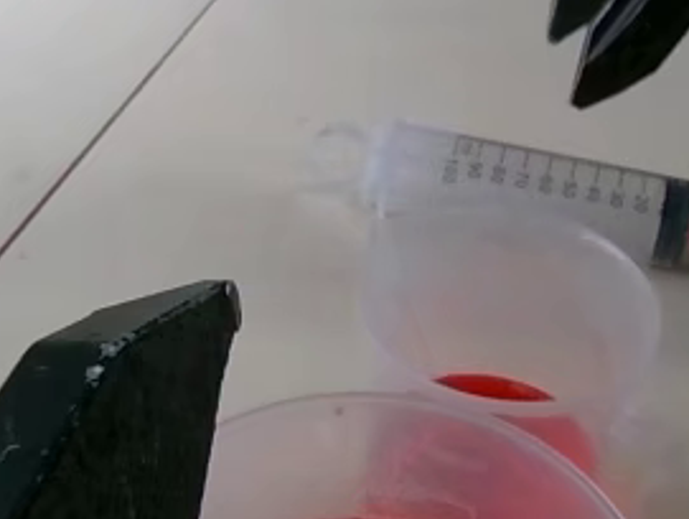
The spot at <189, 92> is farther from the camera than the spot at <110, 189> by 66 mm.
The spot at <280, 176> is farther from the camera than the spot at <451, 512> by 241 mm.
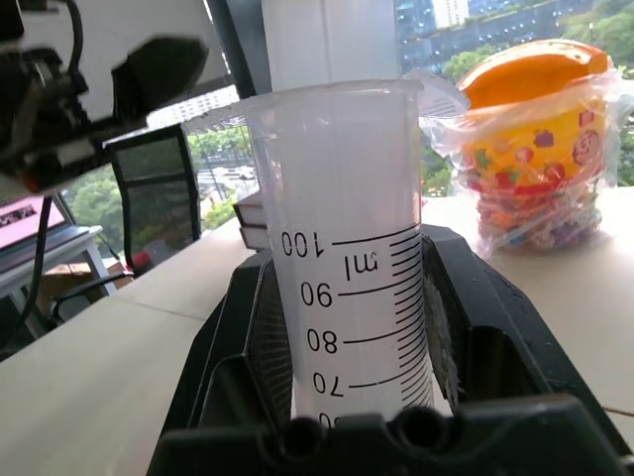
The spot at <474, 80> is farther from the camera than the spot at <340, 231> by 301 mm.
